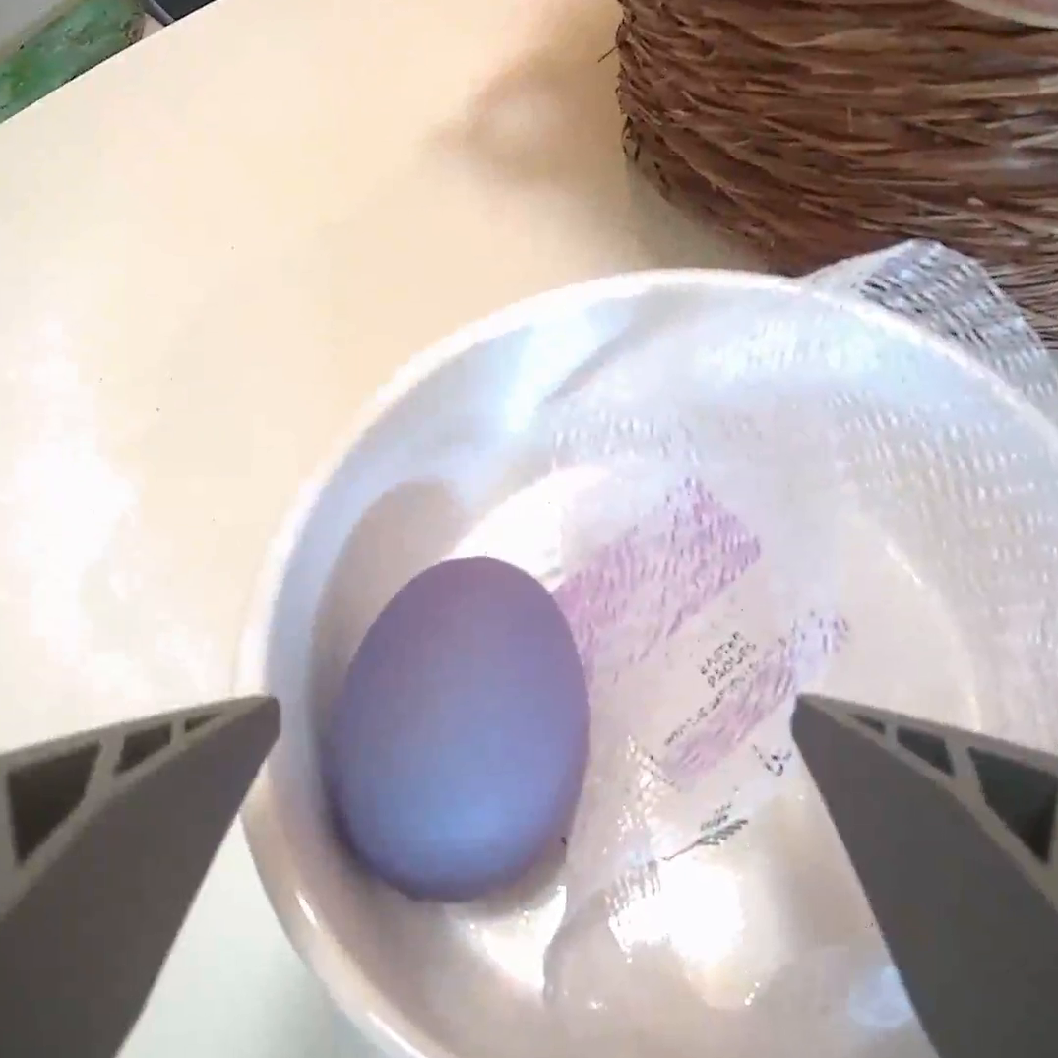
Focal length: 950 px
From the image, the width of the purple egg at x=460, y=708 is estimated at 40 millimeters.
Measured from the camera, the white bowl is 130 millimeters away.
